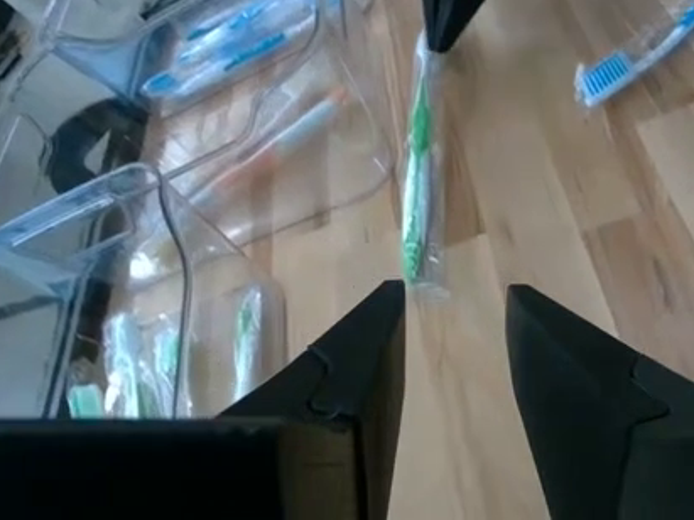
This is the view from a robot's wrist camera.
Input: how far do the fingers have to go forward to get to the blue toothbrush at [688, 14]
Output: 21.4 centimeters
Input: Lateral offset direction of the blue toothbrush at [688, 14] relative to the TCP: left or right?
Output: right
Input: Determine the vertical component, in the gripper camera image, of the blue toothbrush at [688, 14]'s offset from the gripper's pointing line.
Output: up 6.0 centimeters
